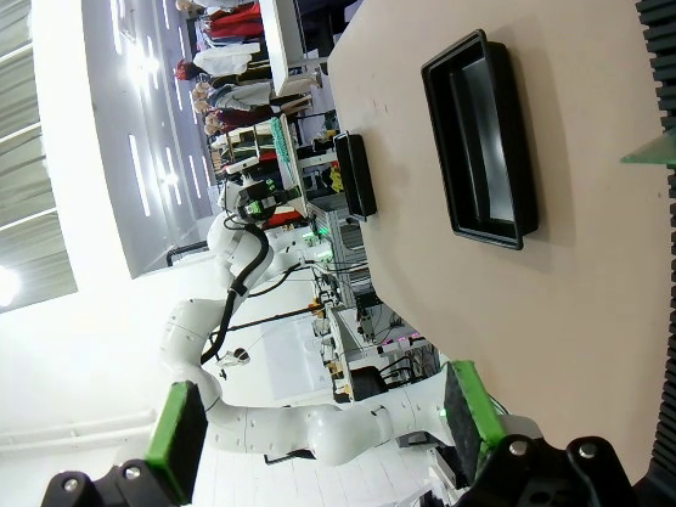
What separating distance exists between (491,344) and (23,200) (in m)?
4.593

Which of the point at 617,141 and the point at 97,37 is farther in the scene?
the point at 97,37

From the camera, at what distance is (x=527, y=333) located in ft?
1.387

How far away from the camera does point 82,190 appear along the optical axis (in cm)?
361.0

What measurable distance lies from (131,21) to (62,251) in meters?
2.883

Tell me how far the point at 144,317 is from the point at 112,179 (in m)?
1.384

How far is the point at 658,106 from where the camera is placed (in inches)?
7.88

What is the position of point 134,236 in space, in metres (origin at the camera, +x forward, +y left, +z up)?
(4.196, 2.090, 0.184)

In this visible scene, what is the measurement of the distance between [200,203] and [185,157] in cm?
81.0

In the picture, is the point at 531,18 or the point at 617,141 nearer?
the point at 617,141

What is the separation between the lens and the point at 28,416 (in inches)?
149.44

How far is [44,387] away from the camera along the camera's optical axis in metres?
3.815

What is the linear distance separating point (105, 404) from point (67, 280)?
53.01 inches

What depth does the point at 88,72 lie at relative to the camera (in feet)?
11.283

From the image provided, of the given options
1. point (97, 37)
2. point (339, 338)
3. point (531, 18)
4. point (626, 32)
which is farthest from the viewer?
point (97, 37)

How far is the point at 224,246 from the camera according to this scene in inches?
38.33

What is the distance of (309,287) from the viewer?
11.451 ft

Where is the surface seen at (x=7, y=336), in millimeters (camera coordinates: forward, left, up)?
(3660, 3478, -841)

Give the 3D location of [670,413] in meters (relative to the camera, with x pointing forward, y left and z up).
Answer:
(0.208, -0.210, -0.100)

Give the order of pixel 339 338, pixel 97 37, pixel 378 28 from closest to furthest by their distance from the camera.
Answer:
pixel 378 28 < pixel 339 338 < pixel 97 37

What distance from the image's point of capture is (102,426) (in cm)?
400.4

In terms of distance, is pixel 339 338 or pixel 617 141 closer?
pixel 617 141

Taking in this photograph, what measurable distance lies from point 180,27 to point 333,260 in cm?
458.0
